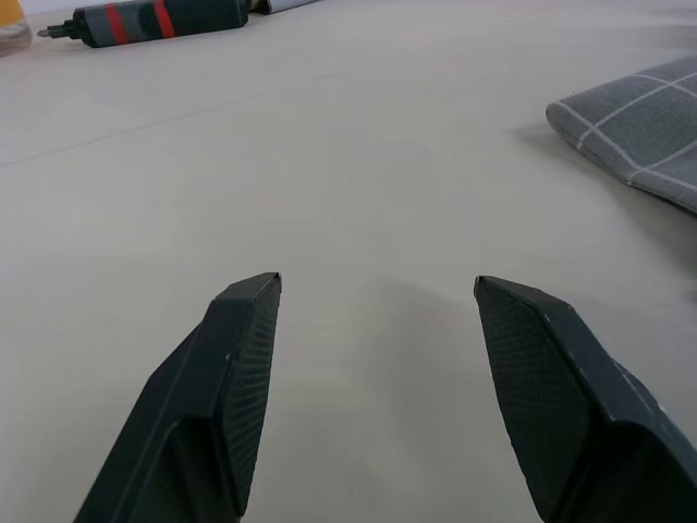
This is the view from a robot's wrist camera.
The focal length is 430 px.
(1) the depth at the pouch located at (643, 131)? Roughly is fine. Write numbers in words.
Solution: Seven inches
(2) How far off is the spot at pixel (231, 496) from the pouch located at (643, 131)? Roughly is fine. Write numbers in words.
Solution: Eight inches
(3) i need the depth for the spot at pixel (257, 391)
Roughly is fine. Write numbers in words.
Solution: Three inches
(4) The spot at pixel (231, 496) and the spot at pixel (194, 116): which is further from the camera?
Solution: The spot at pixel (194, 116)
